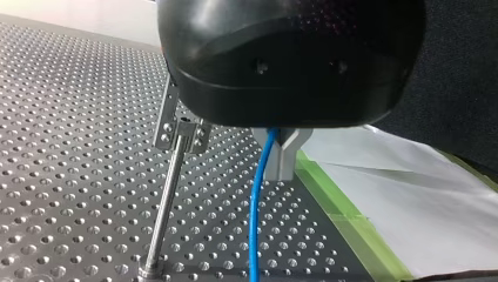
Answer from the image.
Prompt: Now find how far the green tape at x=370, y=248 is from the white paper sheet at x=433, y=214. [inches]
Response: I'd say 6.8 inches.

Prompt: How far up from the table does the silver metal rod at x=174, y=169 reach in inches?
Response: I'd say 4.1 inches.

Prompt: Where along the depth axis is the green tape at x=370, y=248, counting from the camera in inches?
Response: Roughly 14.3 inches.

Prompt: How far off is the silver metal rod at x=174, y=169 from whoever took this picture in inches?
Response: Looks like 8.7 inches.

